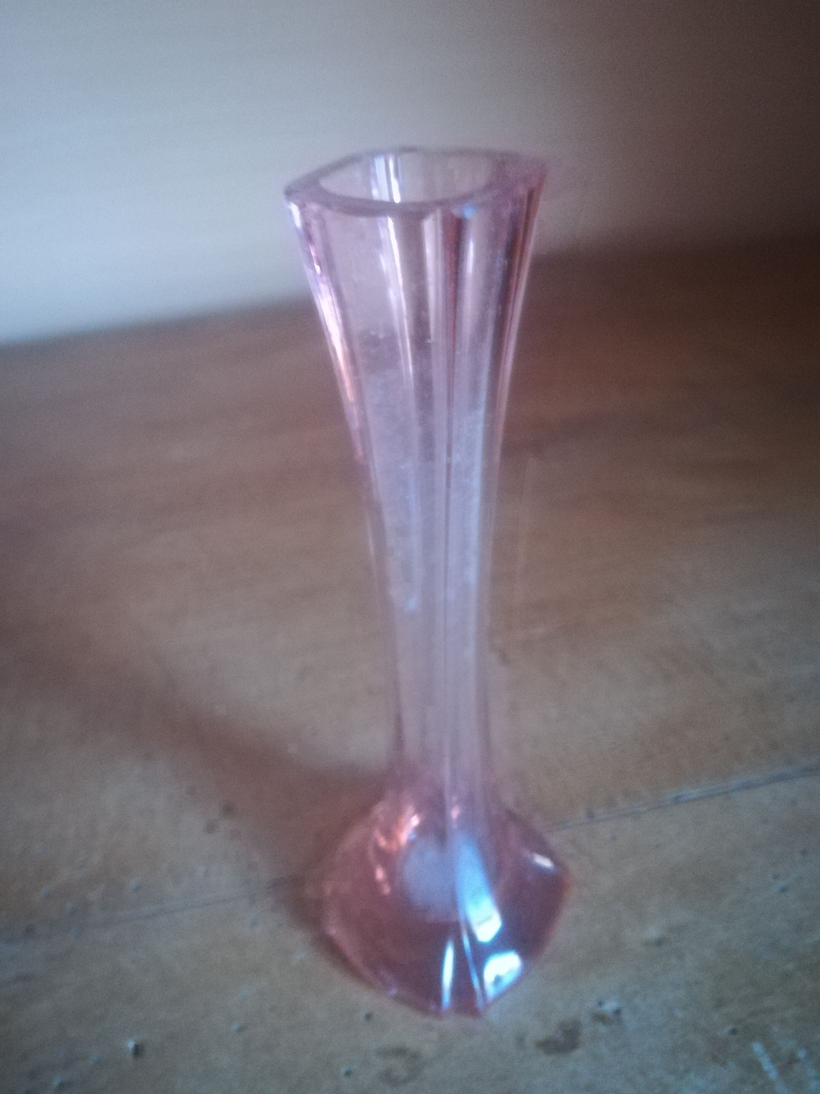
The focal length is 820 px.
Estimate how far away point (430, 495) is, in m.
0.155
